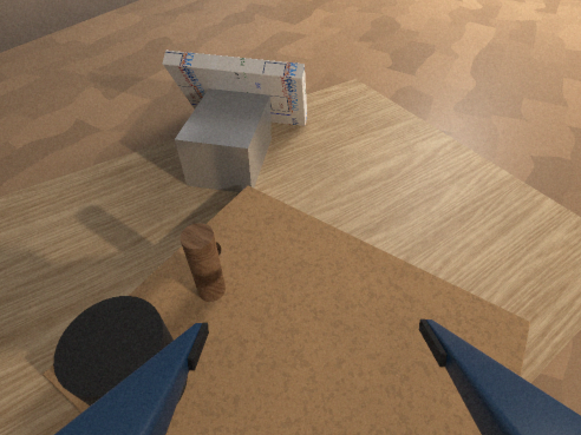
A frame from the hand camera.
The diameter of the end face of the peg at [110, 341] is 41 mm.
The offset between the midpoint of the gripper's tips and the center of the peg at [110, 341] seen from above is 81 mm.
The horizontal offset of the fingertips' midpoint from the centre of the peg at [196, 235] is 80 mm.
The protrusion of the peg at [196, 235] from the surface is 53 mm.
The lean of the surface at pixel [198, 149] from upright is 1 degree.
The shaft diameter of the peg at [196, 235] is 17 mm.
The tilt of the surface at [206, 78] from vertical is 31 degrees.
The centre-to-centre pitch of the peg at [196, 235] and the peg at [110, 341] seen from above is 59 mm.
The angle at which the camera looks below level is 48 degrees.
